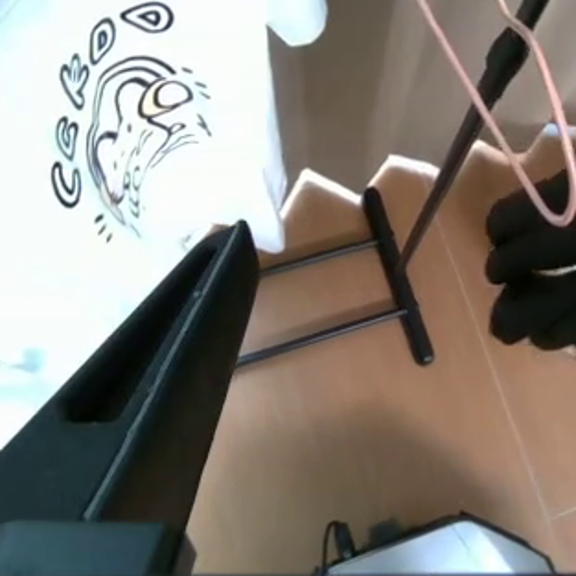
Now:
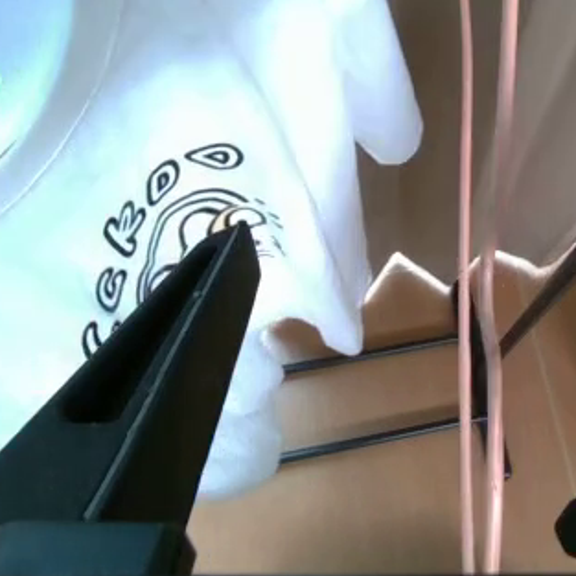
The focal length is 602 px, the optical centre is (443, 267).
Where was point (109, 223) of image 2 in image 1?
[63, 70]
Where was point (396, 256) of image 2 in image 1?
[306, 172]
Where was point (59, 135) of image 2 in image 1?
out of view
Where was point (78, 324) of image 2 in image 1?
[45, 163]
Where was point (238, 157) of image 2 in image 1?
[168, 18]
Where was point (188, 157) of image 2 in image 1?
[123, 17]
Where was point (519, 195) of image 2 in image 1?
[417, 96]
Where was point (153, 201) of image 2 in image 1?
[94, 60]
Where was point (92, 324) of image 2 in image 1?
[57, 164]
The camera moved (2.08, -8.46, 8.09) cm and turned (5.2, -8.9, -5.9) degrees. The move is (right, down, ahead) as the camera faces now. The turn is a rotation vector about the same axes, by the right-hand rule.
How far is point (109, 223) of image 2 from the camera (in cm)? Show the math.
Same point in image 1: (63, 70)
Lens distortion: too large to triangulate
Depth ≈ 33.4 cm
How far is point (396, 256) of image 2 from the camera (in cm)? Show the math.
Same point in image 1: (306, 172)
Lens distortion: small
Without the rotation = (306, 172) rotated by (-5.2, 8.9, 5.9) degrees = (410, 220)
Disparity in y = 220 − 256 = -36 px
Pixels from centre = 220 − 267 = -47 px
Depth = (focal length × move down − pixels from centre × move ahead) ÷ disparity = (602 × (-8.46) − (-47) × 8.09) ÷ (-36) = (-5092.92 − (-380.23)) ÷ (-36) = -4712.69 ÷ (-36) = 130.9 cm
